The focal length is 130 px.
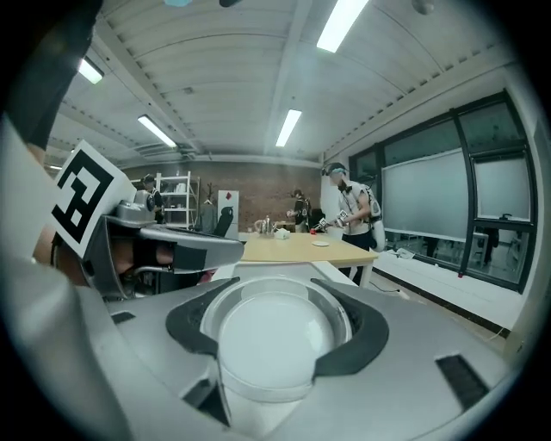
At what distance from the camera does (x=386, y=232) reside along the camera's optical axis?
6.678ft

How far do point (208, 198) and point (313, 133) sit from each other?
9.998 feet

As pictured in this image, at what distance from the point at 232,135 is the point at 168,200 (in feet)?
8.761

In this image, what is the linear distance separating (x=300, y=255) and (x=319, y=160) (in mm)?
3656

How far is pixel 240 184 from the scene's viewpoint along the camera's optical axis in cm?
365.4

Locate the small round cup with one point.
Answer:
(275, 340)

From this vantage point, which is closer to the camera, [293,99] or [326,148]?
[293,99]

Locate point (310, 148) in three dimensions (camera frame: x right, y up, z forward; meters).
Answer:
(0.991, 1.925, 3.387)

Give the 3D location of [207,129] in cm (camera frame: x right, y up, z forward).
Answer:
(-152.8, 195.6, 241.8)

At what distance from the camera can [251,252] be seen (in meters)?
0.833

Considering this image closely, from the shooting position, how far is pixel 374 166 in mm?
2301

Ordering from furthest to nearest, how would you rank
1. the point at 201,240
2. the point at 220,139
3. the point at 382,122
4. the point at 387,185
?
the point at 220,139 → the point at 387,185 → the point at 382,122 → the point at 201,240

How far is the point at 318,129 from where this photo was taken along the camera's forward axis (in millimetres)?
2456

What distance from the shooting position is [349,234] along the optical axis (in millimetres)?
1289

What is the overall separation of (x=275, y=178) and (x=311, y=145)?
1.370 metres

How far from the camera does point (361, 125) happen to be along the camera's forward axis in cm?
202.4

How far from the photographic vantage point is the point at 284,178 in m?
3.823

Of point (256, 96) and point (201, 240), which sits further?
point (256, 96)
